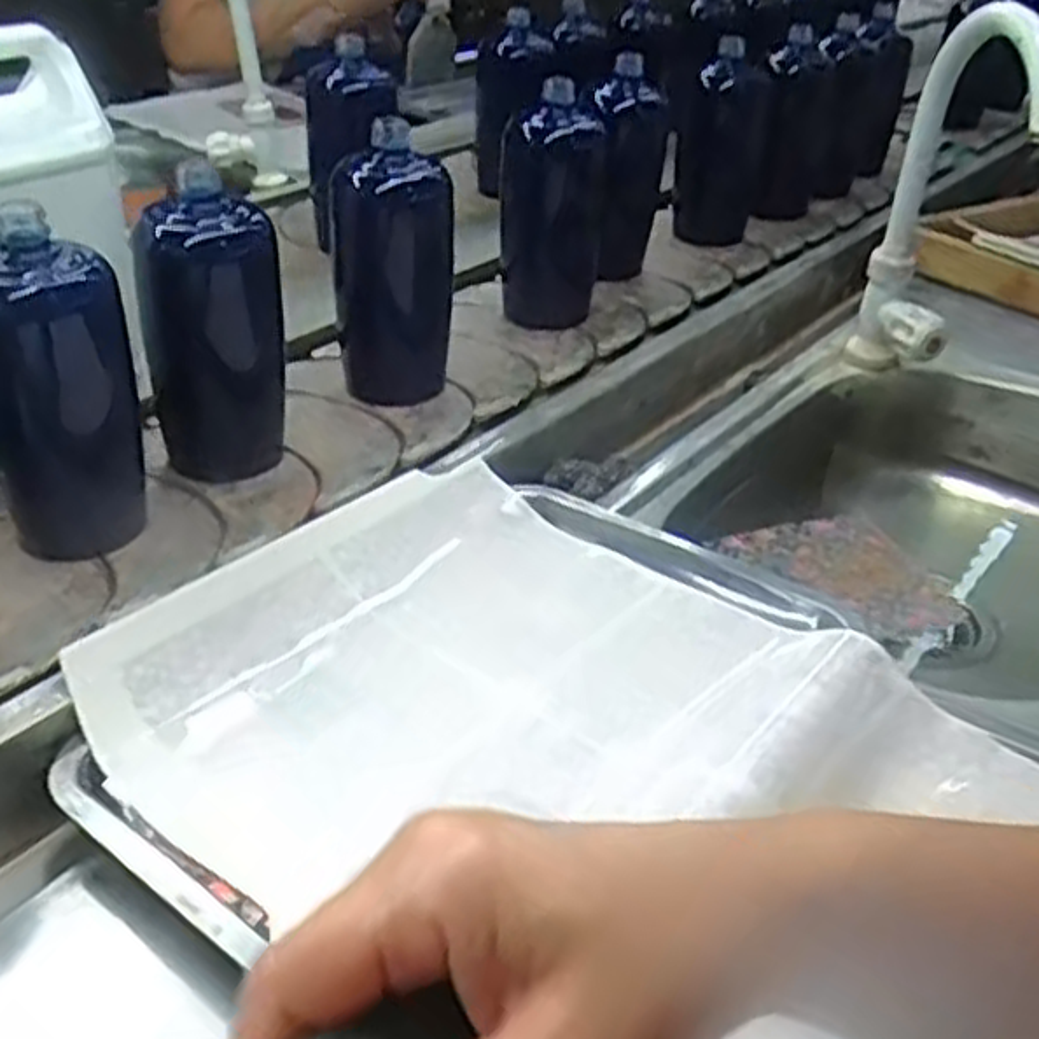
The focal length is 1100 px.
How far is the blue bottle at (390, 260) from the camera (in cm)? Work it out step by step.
Edges: (390, 115), (390, 407)
Real span ~ 20.9 cm
Span in pixels = 407 - 115 = 292 px
Distance = focal length * real span / span in pixels = 1100 * 20.9 / 292 = 78.7 cm
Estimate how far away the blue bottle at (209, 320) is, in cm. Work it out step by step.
Edges: (195, 158), (232, 481)
Real span ~ 20.3 cm
Span in pixels = sqrt((232 - 195)**2 + (481 - 158)**2) = 325 px
Distance = focal length * real span / span in pixels = 1100 * 20.3 / 325 = 68.7 cm
